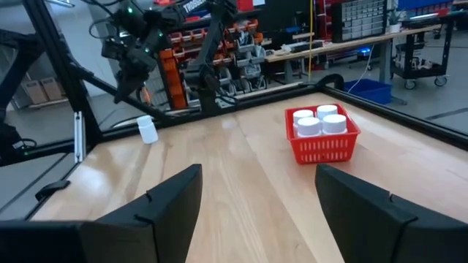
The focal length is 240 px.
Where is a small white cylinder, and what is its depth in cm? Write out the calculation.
Position in the image: (147, 128)
Opposite edges: (142, 116), (152, 142)
Span in pixels = sqrt((152 - 142)**2 + (142 - 116)**2) = 28 px
Physical span ~ 7.4 cm
Depth = focal length * physical span / span in pixels = 240 * 7.4 / 28 = 63.4 cm
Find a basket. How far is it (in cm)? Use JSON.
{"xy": [325, 148], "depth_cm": 39.1}
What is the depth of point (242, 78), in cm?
232.9
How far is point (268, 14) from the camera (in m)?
4.234
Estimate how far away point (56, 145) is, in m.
0.711
